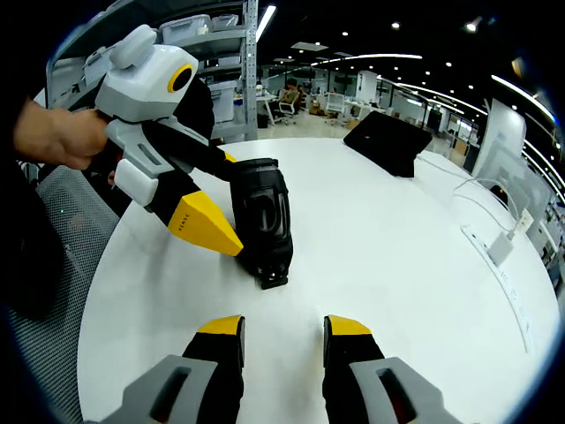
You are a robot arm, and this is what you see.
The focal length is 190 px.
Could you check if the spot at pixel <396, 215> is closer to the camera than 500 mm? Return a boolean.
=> True
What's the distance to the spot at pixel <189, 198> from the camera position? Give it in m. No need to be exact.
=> 0.10 m
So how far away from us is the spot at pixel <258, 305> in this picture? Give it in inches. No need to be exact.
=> 6 in
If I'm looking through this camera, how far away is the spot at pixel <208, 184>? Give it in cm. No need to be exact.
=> 32 cm
